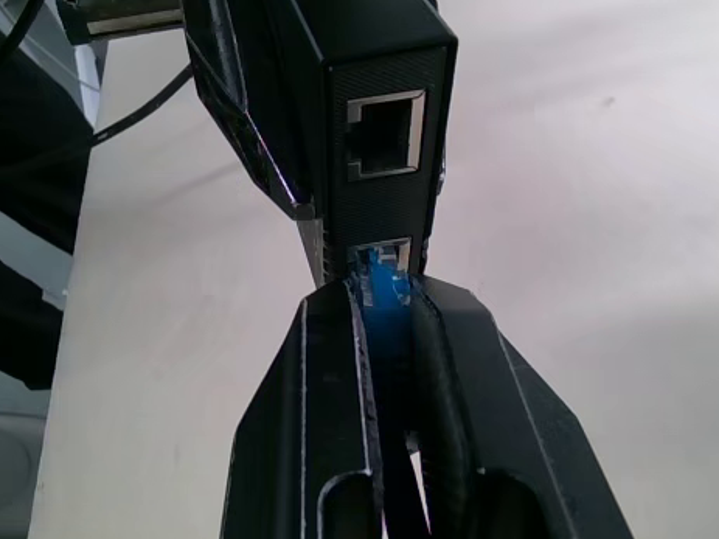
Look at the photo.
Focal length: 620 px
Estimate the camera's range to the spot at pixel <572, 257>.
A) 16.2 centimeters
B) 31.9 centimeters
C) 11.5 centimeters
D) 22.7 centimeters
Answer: D
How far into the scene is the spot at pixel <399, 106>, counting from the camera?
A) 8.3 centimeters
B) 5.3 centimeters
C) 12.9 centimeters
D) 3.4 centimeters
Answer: A
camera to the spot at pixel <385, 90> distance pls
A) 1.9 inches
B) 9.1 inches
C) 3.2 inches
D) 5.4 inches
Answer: C
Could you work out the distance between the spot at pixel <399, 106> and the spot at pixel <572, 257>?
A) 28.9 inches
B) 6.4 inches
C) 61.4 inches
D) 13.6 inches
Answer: B
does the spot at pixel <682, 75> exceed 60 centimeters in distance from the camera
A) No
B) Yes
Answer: A
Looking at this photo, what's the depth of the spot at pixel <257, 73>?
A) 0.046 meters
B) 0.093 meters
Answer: B
